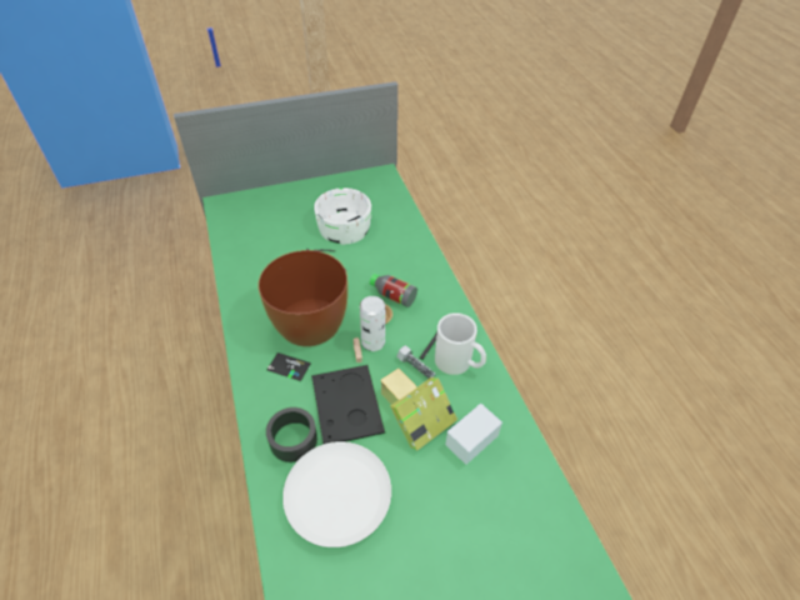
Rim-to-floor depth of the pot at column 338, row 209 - 7.3 cm
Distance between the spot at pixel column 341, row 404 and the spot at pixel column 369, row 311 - 20.1 cm
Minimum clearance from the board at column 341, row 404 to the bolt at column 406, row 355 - 6.5 cm
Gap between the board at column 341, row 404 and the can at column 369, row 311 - 4.0 cm
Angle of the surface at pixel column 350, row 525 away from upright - 90 deg
